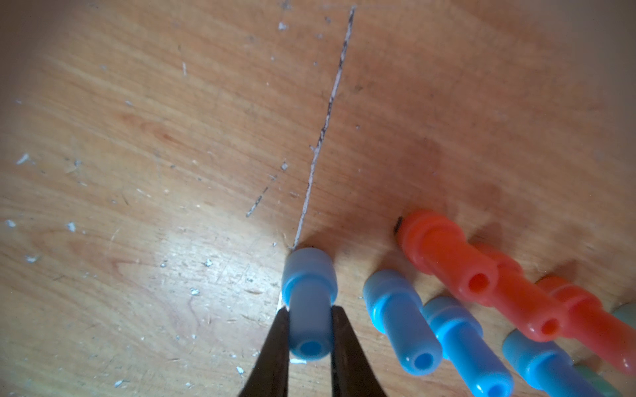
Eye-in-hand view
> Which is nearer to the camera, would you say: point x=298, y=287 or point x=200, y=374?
Point x=298, y=287.
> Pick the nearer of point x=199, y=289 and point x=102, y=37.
Point x=102, y=37.
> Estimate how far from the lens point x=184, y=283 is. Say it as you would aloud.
Twelve centimetres.
